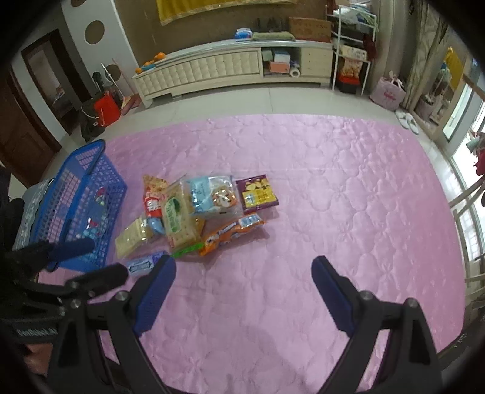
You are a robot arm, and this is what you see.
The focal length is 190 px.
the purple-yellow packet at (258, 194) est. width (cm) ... 5.2
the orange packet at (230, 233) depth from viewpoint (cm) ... 26.1
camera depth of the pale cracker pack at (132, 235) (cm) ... 26.4
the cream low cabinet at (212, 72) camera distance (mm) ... 1188
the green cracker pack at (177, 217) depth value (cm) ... 28.0
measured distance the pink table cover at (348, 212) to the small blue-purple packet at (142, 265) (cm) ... 34.2
